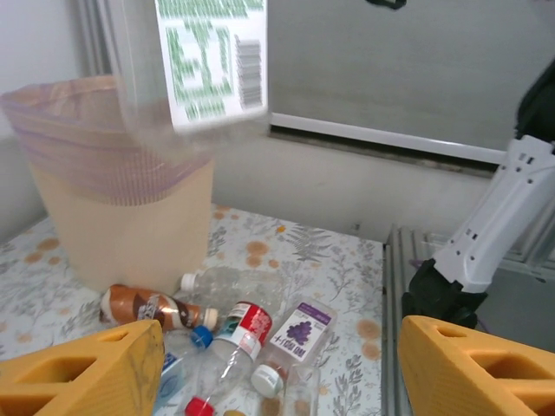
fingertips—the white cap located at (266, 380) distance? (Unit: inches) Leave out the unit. 14.7
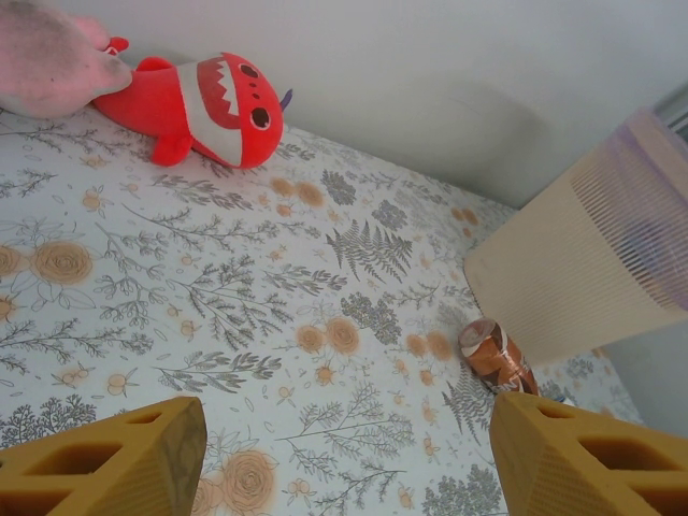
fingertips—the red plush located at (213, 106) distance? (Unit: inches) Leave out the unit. 15.4
